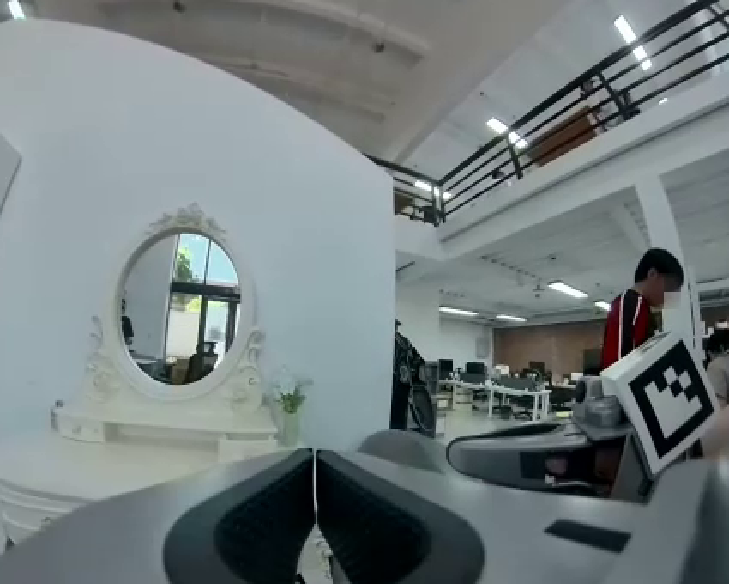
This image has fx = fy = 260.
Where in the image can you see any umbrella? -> no umbrella visible
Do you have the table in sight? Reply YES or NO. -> YES
